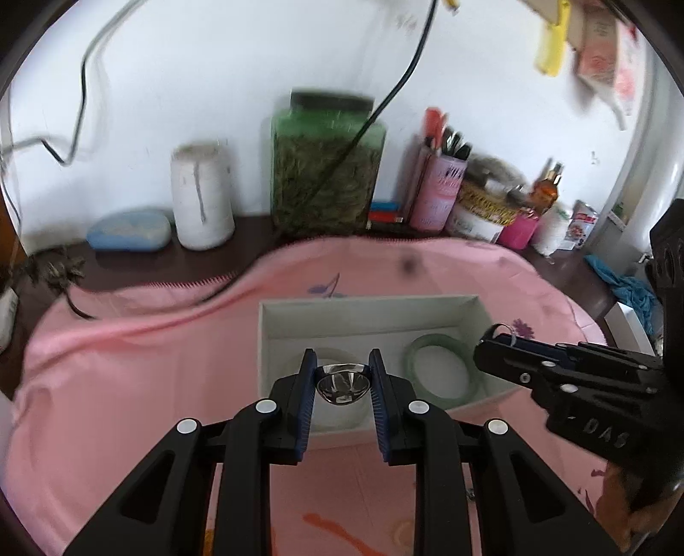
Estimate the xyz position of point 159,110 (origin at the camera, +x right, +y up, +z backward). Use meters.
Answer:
(-0.214, 0.211, -0.195)

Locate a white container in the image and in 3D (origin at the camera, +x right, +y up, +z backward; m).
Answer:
[201, 201], at (-0.149, 0.094, -0.237)

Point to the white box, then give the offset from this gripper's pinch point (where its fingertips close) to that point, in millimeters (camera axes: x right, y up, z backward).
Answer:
(364, 306), offset (16, 23, -65)

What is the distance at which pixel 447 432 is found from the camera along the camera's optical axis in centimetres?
6.4

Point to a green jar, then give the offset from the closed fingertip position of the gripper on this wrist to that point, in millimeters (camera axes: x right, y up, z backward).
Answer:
(324, 163), offset (-18, 157, -101)

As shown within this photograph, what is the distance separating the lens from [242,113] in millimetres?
237

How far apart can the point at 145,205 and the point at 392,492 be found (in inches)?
16.54

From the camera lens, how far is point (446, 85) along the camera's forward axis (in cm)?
24.9

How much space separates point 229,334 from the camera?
20.1 cm

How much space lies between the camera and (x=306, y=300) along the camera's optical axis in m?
0.183

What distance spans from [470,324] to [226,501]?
9.04 inches

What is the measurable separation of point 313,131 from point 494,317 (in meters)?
0.272

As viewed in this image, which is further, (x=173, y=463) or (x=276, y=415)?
(x=276, y=415)

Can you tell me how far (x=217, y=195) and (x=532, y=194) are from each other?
556 mm

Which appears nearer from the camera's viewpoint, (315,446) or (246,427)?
(246,427)

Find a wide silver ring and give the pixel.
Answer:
(343, 387)

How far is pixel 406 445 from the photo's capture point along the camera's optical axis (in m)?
0.065

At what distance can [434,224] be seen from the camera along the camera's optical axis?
1.131 feet

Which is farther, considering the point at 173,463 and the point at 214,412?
the point at 214,412

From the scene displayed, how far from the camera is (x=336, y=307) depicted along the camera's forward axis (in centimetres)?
19.1

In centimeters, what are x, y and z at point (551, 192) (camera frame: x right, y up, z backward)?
(41.6, 19.6, -37.4)
